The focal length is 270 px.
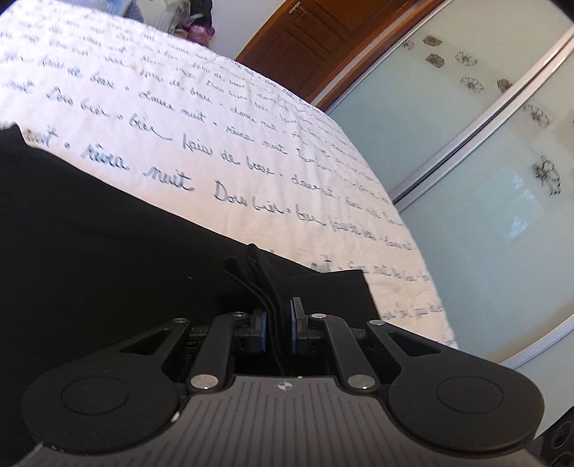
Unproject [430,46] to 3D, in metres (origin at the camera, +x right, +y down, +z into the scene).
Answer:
(0.722, -0.957, 0.890)

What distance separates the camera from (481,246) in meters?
0.660

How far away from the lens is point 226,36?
66.31 inches

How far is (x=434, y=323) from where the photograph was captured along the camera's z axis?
370 millimetres

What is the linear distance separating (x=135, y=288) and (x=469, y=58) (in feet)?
4.426

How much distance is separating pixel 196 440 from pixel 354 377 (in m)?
0.041

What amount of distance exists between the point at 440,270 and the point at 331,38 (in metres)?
2.205

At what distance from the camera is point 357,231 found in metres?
0.382

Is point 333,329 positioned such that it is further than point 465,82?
No

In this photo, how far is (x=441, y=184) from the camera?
80.7 centimetres

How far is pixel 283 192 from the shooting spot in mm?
314

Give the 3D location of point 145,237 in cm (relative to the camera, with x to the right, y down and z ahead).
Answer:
(-9.1, -0.3, 15.8)

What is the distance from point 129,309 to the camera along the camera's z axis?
126 mm

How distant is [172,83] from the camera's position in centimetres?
30.1

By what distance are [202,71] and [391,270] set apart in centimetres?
47.2

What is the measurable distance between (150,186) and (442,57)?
1329 millimetres

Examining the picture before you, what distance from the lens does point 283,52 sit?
1904 mm

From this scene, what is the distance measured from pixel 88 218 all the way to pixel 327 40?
2.541 meters

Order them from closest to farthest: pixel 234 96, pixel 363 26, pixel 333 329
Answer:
pixel 333 329
pixel 234 96
pixel 363 26

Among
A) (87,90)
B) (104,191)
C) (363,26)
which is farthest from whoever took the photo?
(363,26)

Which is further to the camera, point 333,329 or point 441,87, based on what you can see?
point 441,87

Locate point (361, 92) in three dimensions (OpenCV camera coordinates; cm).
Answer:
(41.1, -79.4, 121.6)

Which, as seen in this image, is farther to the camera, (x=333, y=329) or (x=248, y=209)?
(x=248, y=209)
